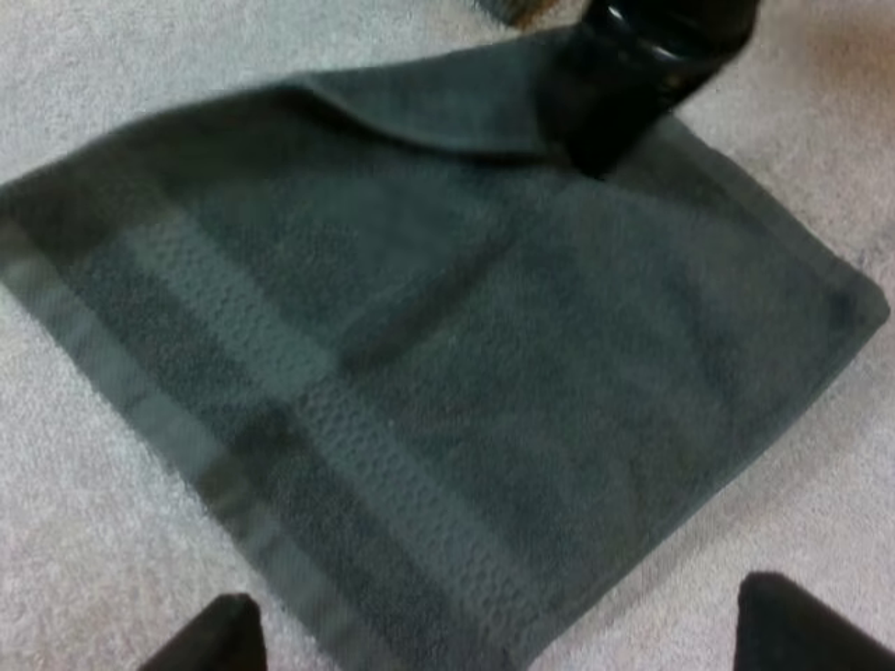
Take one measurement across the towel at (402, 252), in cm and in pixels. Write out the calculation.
Real size ≈ 27.4 cm
Edges: (253, 90), (663, 538)
Size in the image = sqrt((663 - 253)^2 + (538 - 90)^2) = 607 px
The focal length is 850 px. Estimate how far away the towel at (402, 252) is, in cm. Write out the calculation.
Depth = focal length * real size / size in the image = 850 * 27.4 / 607 = 38.4 cm
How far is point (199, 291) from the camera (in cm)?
35.9
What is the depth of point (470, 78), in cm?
42.6
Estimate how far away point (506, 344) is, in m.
0.364
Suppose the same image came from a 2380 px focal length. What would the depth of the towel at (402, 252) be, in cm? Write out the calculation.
Depth = focal length * real size / size in the image = 2380 * 27.4 / 607 = 107.4 cm
